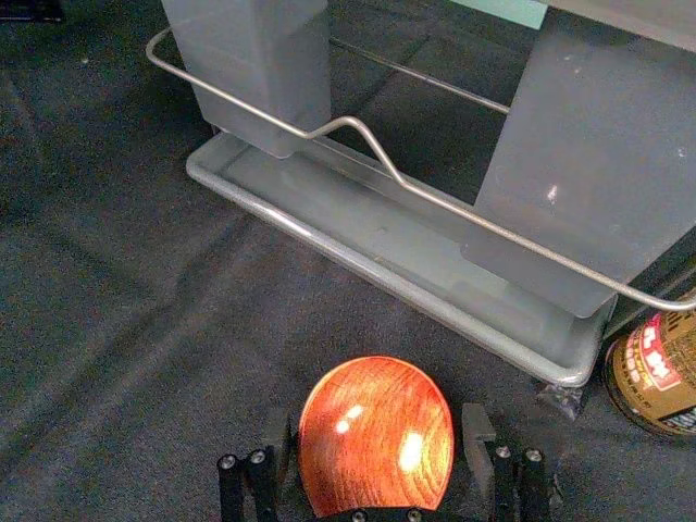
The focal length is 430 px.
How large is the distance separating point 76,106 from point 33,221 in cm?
10.2

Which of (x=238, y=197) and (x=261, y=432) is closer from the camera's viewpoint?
(x=261, y=432)

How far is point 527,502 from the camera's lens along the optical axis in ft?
0.380

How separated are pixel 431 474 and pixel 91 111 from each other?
312mm

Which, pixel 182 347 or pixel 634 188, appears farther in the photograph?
pixel 182 347

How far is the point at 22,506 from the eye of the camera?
0.567ft

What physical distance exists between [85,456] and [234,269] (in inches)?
4.18

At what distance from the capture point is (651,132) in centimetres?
10.5

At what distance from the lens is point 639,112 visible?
0.103 metres

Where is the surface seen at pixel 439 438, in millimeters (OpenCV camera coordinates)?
(36, 68, 164)

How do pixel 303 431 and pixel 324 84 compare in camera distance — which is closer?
pixel 303 431

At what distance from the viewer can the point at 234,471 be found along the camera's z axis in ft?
0.400

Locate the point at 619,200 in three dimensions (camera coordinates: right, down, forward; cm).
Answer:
(7.9, -1.8, 12.3)

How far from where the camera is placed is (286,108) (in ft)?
0.645

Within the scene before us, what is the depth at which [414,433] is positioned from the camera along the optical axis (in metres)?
0.165

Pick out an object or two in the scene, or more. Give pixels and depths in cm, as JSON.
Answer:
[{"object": "wooden spoon", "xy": [359, 469], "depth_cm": 16.1}]

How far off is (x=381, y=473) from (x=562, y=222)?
0.112 metres

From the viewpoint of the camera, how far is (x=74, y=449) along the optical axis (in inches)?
7.22
